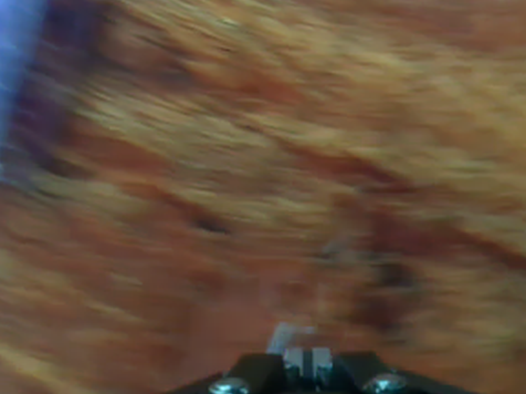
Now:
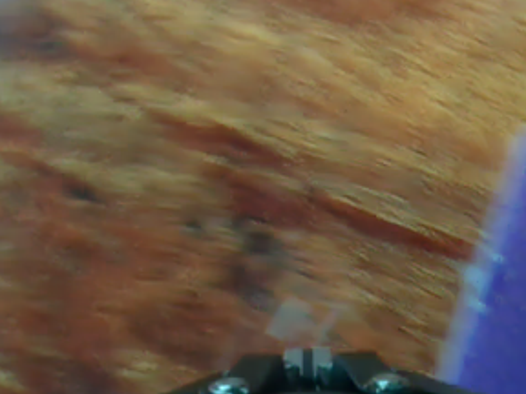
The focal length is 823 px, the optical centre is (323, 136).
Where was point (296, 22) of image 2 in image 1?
[426, 50]
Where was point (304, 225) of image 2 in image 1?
[442, 256]
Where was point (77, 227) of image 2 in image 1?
[205, 260]
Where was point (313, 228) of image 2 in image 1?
[449, 257]
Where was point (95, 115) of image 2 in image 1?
[222, 146]
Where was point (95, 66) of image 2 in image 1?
[221, 96]
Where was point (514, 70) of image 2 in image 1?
out of view
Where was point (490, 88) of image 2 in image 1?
out of view
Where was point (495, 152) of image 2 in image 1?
out of view
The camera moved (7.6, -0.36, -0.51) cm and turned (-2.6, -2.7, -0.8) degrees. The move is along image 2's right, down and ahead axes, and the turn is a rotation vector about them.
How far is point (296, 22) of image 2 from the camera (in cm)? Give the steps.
In image 1: (426, 50)
Lens distortion: small
With the camera's turn undone = (426, 50) rotated by (2.6, 2.7, 0.8) degrees = (468, 13)
Disparity in x = 468 - 296 = 172 px
Pixels from centre = 468 - 323 = 145 px
Depth = (focal length * move right - pixels from centre * move ahead) / disparity = (823 * 7.6 - 145 * (-0.51)) / 172 = (6254.8 - (-73.95)) / 172 = 6328.75 / 172 = 36.8 cm
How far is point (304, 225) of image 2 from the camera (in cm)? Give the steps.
In image 1: (442, 256)
Lens distortion: small
With the camera's turn undone = (442, 256) rotated by (2.6, 2.7, 0.8) degrees = (480, 221)
Disparity in x = 480 - 304 = 176 px
Pixels from centre = 480 - 323 = 157 px
Depth = (focal length * move right - pixels from centre * move ahead) / disparity = (823 * 7.6 - 157 * (-0.51)) / 176 = (6254.8 - (-80.07)) / 176 = 6334.87 / 176 = 36.0 cm
